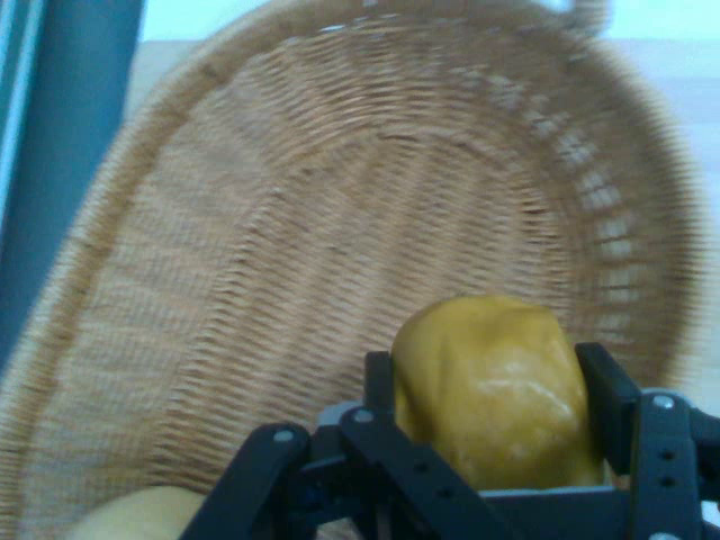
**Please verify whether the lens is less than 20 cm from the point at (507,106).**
No

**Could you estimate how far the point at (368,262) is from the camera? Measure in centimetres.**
34.6 cm

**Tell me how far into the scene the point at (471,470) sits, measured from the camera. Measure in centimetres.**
14.7 cm

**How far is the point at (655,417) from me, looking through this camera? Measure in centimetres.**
12.5 cm

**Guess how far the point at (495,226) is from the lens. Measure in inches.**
13.4 in

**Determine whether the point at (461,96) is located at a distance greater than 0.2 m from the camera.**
Yes

